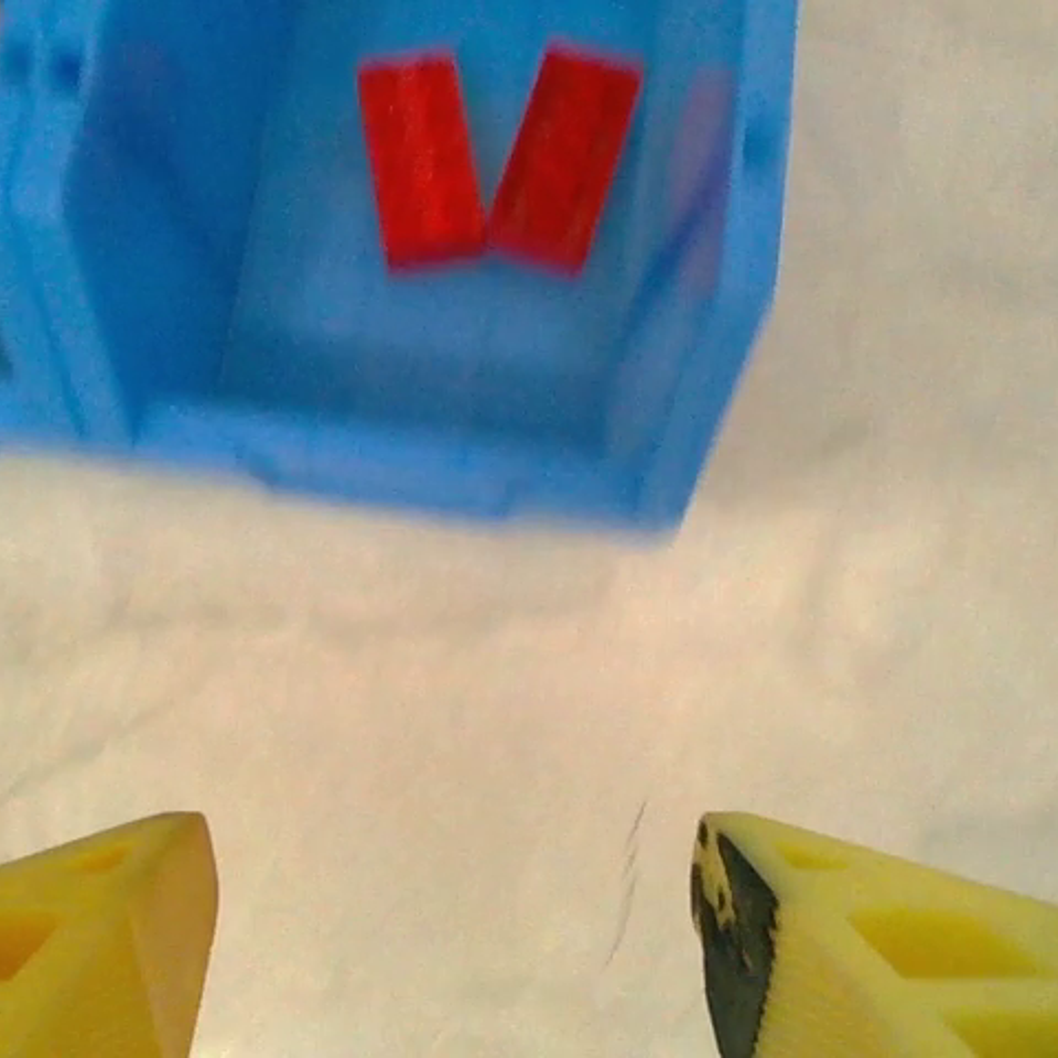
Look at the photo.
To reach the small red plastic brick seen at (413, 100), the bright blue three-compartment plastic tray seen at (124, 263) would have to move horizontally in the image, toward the right.
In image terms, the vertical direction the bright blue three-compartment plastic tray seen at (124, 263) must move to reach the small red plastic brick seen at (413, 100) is up.
